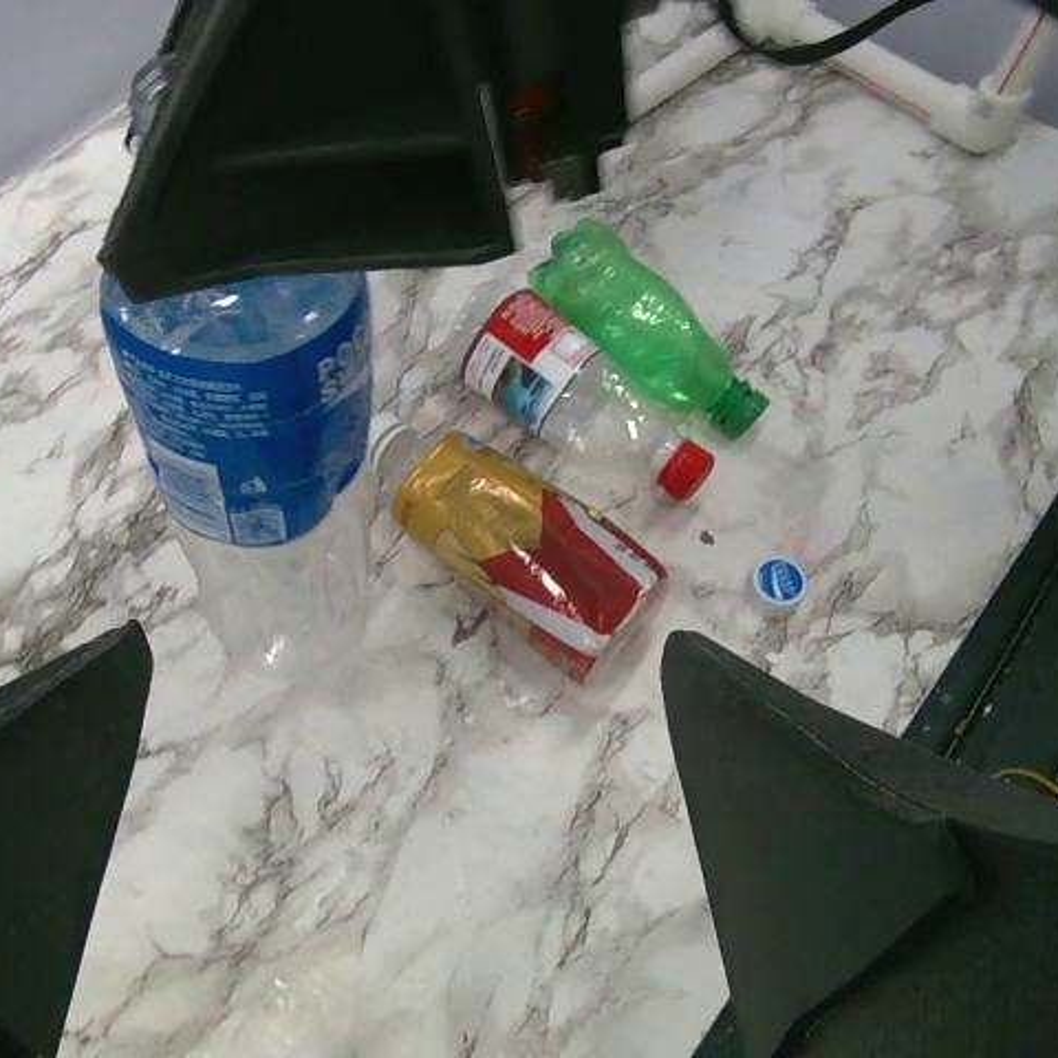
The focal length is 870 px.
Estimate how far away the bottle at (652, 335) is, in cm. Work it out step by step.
True size: about 16.1 cm
Opposite edges: (554, 242), (749, 427)
Size in the image = sqrt((749 - 554)^2 + (427 - 242)^2) = 269 px
Depth = focal length * true size / size in the image = 870 * 16.1 / 269 = 52.1 cm
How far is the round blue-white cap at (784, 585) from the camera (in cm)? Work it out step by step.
True size: about 2.9 cm
Opposite edges: (754, 570), (803, 595)
Size in the image = sqrt((803 - 754)^2 + (595 - 570)^2) = 55 px
Depth = focal length * true size / size in the image = 870 * 2.9 / 55 = 45.9 cm
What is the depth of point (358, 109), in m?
0.144
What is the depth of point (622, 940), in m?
0.404
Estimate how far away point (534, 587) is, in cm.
42.4
